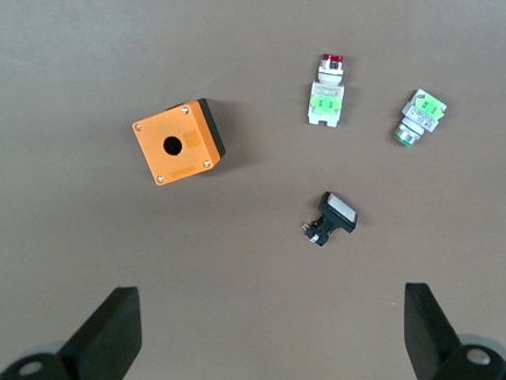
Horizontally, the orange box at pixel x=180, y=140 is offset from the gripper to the left.
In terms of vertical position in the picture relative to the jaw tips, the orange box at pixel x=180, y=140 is further up.
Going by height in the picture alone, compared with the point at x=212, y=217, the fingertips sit lower.
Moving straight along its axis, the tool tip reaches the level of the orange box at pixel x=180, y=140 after 13.7 inches.
